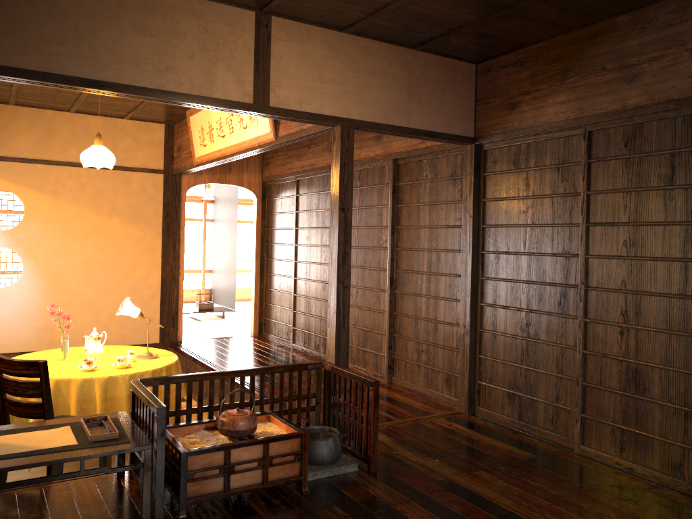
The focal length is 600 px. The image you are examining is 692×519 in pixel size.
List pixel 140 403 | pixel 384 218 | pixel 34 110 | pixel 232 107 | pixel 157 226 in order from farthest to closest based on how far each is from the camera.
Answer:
1. pixel 157 226
2. pixel 34 110
3. pixel 384 218
4. pixel 232 107
5. pixel 140 403

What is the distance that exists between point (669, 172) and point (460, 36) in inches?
60.7

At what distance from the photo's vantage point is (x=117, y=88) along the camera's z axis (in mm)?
3118

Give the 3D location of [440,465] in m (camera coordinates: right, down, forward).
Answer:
(0.53, 1.27, 3.39)

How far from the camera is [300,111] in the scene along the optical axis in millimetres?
3677

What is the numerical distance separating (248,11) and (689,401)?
322 cm

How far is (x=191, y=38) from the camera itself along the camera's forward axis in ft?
10.9

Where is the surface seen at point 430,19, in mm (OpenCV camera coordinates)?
(508, -1342, 3617)

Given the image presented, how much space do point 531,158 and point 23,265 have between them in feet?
17.2

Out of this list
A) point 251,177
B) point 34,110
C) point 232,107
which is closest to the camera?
point 232,107

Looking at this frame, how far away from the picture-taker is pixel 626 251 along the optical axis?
3408 millimetres

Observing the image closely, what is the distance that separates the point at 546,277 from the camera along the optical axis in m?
3.94

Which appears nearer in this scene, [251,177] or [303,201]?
[303,201]

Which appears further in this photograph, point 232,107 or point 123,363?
point 123,363

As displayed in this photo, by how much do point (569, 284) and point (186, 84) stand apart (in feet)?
8.54

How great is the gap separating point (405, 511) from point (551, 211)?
83.6 inches

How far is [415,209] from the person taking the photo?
5.13 metres

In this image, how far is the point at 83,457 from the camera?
98.0 inches

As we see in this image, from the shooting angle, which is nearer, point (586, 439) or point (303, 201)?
point (586, 439)

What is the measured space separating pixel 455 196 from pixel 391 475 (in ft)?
7.44

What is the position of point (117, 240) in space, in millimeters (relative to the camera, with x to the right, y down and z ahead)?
(-2602, -14, 6833)

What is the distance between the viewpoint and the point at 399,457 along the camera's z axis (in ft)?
11.5

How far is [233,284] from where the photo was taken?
10717 mm
